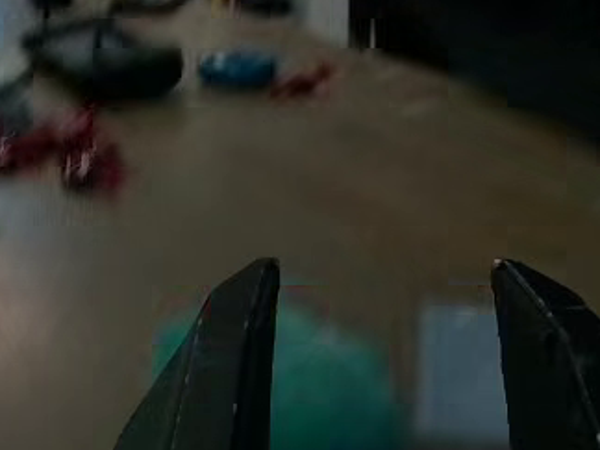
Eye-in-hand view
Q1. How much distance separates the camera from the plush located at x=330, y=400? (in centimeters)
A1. 23

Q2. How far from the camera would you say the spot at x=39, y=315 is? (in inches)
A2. 14

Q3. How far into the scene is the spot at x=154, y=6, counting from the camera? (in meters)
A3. 0.95

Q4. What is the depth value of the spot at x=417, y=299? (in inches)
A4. 14

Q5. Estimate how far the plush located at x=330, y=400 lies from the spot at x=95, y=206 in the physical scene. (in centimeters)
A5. 27

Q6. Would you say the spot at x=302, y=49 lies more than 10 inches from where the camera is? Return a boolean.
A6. true

